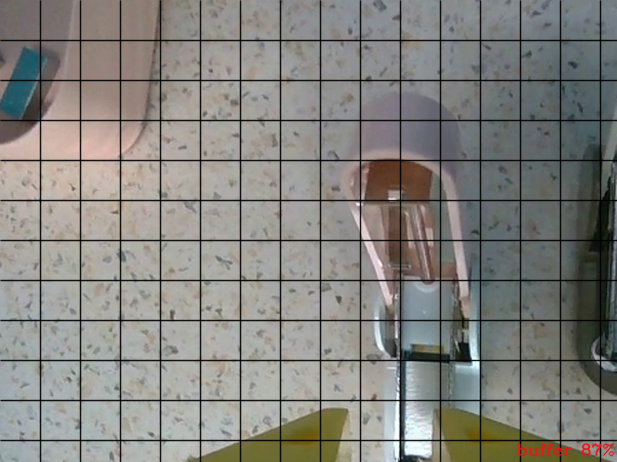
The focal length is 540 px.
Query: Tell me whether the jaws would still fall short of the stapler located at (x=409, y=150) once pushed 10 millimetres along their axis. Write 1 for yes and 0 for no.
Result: 1
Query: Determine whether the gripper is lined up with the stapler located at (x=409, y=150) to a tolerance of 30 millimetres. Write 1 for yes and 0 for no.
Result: 0
